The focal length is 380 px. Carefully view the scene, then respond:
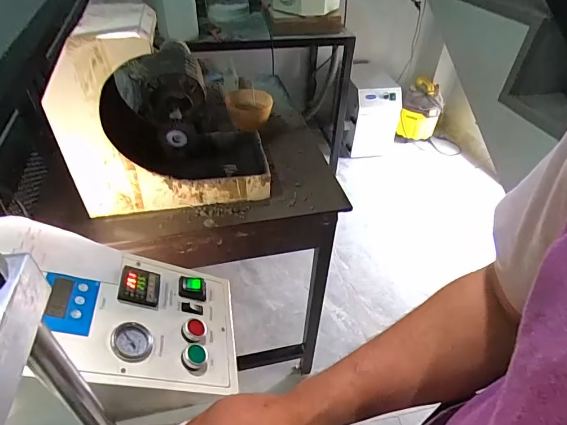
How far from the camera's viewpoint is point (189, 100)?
85.6 centimetres

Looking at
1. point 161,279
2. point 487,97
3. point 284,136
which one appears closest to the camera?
point 161,279

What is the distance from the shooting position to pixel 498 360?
0.335 m

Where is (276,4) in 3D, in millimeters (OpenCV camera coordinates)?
(-33, -936, 1723)

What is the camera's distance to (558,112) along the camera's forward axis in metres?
0.919

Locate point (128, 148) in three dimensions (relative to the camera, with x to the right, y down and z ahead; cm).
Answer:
(-35.1, -14.5, 87.0)

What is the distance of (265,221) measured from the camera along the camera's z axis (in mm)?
766

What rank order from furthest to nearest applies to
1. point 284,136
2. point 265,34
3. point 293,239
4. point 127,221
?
point 265,34, point 284,136, point 293,239, point 127,221

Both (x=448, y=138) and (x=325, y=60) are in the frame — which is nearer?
(x=325, y=60)

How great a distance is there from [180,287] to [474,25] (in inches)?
41.91

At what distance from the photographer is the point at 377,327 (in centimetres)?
144.9

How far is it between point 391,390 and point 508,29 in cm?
112.0

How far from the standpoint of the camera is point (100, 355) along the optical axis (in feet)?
1.315

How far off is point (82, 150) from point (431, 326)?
0.611m

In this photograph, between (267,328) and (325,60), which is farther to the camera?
(325,60)

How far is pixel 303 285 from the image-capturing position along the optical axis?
5.174ft

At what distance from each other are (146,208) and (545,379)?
0.724m

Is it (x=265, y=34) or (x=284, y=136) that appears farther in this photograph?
(x=265, y=34)

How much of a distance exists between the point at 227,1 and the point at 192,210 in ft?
5.093

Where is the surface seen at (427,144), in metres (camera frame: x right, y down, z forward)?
(0.893, -0.420, 2.355)

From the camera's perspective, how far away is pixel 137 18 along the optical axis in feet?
2.143

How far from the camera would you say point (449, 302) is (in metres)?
0.357

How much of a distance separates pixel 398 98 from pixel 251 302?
1.361 metres
